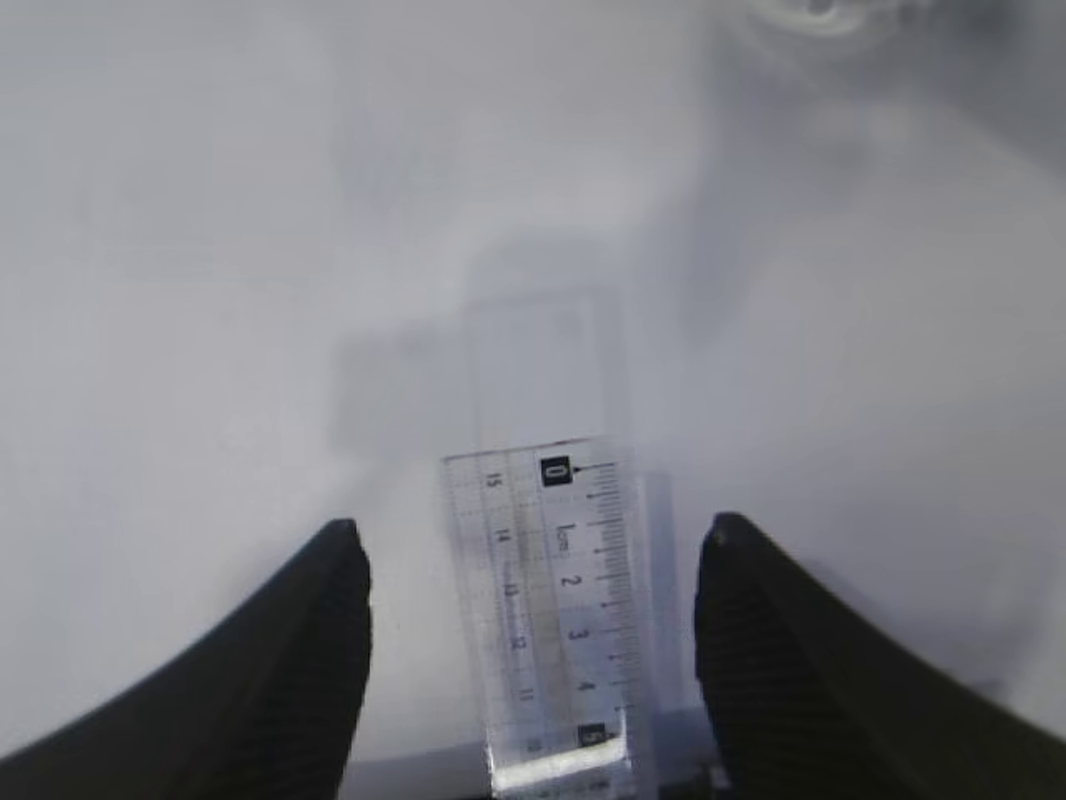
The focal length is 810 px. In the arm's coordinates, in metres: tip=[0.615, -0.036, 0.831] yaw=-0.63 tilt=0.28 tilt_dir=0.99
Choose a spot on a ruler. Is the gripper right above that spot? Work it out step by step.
Ruler: at (538, 512)
Spot straight below the gripper: (527, 495)
Error right in the picture ≈ 0.002 m
Error up in the picture ≈ -0.002 m
Picture right, in the arm's axes = (cos(yaw), sin(yaw)) = (cos(-0.63), sin(-0.63)) = (0.808, -0.589)
Picture up, in the arm's axes = (-sin(yaw), cos(yaw)) = (0.589, 0.808)
Move = error right · picture right + error up · picture up = 0.002 · (0.808, -0.589) + (-0.002) · (0.589, 0.808) = (0.000, -0.003) m
Target = tip + move = (0.615, -0.036) + (0.000, -0.003) = (0.615, -0.039) m
Length of the move = √(0.000² + (-0.003)²) = 0.003 m
Lined up (within 0.02 m)? 0.003 < 0.02, so yes
